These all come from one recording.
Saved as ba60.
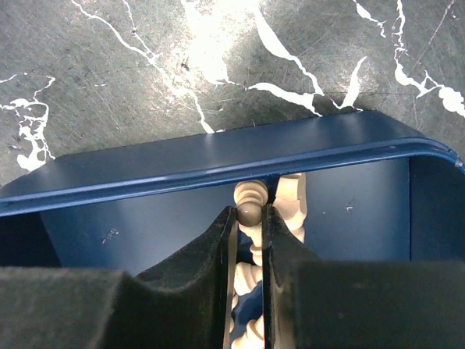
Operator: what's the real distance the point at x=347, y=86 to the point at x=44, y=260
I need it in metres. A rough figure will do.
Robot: Around 0.17 m
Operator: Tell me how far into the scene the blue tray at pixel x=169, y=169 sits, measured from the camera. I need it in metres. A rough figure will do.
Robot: Around 0.11 m
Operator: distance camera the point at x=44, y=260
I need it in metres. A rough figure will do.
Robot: Around 0.17 m
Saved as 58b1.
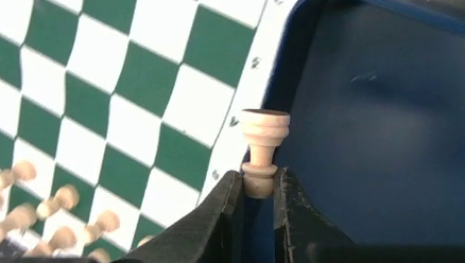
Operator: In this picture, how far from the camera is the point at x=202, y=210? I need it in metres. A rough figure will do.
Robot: Around 0.11 m
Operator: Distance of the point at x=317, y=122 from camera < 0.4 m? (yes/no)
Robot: Yes
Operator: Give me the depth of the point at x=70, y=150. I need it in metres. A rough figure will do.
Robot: Around 0.33 m
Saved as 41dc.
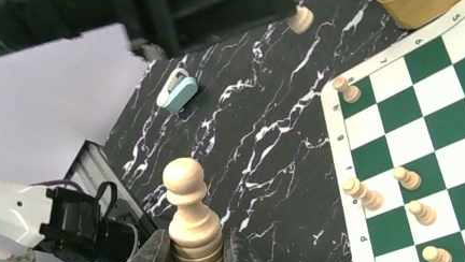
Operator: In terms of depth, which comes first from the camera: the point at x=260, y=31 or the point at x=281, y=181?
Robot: The point at x=281, y=181
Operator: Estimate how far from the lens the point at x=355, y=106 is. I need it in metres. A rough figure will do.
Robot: Around 0.48 m
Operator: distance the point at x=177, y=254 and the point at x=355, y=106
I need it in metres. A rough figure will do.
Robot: Around 0.38 m
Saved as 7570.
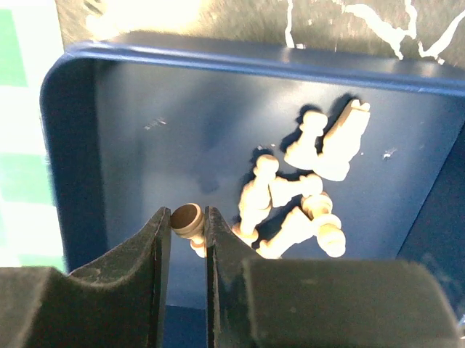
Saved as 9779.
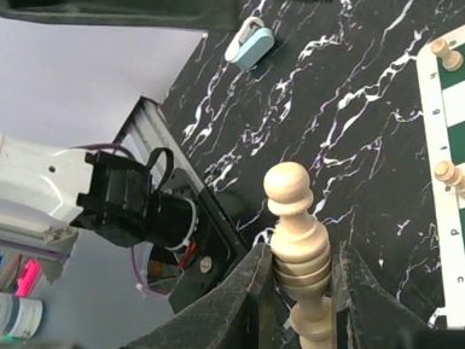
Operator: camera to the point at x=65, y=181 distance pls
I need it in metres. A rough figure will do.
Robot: Around 0.55 m
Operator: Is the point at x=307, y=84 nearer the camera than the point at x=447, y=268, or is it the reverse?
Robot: The point at x=447, y=268
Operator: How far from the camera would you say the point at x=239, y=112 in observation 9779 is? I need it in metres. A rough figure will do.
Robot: Around 0.67 m
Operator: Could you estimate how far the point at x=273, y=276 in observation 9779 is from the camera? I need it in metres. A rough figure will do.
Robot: Around 0.14 m
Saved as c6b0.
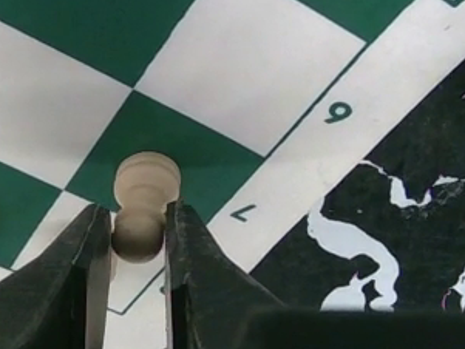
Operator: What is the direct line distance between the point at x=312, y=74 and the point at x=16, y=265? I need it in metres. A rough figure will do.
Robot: Around 0.10 m
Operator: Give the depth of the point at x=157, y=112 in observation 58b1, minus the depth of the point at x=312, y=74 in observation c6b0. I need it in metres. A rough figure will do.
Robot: 0.14 m
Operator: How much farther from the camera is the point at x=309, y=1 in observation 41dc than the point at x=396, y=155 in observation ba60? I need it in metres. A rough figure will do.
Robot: 0.51 m
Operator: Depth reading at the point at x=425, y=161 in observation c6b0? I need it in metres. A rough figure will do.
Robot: Around 0.17 m
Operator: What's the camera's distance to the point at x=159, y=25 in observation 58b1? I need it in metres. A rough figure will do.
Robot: Around 0.27 m
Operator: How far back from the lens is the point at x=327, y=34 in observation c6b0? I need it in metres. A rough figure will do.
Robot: Around 0.14 m
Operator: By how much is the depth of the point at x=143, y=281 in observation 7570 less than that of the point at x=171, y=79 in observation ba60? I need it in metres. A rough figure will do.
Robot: 0.08 m
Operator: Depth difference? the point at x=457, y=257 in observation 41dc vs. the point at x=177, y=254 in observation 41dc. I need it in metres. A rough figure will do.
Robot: Around 0.21 m
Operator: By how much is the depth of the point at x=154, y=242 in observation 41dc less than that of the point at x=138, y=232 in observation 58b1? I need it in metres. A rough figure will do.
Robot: 0.20 m
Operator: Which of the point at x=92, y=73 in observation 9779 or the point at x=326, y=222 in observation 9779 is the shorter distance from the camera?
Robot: The point at x=326, y=222 in observation 9779
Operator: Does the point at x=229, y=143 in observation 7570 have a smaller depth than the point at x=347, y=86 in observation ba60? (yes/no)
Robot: No
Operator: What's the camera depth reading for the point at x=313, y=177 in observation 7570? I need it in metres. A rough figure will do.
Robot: Around 0.17 m
